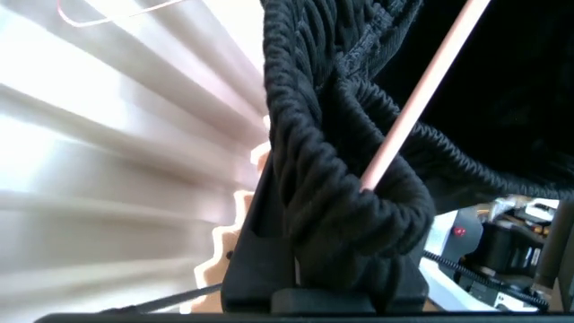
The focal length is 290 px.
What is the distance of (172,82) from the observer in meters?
0.87

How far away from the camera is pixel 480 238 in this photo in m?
0.87

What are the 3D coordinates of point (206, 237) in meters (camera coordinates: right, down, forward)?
(-0.367, 0.354, 1.381)

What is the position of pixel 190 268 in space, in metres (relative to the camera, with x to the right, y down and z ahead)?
(-0.444, 0.504, 1.379)

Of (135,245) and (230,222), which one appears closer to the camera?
(135,245)

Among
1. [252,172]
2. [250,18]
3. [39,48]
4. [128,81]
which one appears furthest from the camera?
[252,172]

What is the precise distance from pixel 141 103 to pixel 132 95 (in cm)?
3.7

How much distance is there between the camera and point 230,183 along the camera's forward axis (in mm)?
1351

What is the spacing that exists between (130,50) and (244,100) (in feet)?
1.71

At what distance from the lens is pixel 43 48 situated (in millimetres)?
552

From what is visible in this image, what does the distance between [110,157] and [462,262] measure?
1075 mm

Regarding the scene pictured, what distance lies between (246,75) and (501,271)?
3.487 feet

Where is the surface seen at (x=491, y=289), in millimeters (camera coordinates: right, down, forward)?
(606, 369, 836)

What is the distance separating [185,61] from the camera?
87.0 cm

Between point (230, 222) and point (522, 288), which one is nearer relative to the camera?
point (522, 288)

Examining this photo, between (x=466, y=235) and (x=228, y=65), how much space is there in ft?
3.16

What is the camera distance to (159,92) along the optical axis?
32.63 inches

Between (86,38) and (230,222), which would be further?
(230,222)

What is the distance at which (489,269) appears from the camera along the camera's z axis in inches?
33.55

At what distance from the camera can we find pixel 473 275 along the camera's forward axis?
0.86 metres

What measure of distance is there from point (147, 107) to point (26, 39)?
30.6 centimetres

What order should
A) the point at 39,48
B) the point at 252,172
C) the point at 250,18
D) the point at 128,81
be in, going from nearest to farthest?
the point at 39,48 < the point at 128,81 < the point at 250,18 < the point at 252,172

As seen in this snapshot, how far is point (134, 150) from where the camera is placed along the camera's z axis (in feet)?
2.73
